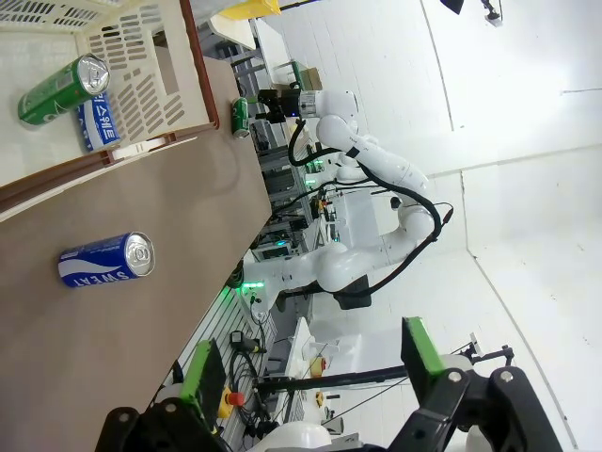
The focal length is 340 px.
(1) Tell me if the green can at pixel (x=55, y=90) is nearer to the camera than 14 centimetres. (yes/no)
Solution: no
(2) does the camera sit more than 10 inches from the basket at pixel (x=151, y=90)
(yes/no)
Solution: yes
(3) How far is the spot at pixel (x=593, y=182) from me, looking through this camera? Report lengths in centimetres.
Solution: 359.4 centimetres
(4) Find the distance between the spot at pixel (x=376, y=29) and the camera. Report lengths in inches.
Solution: 146.5 inches
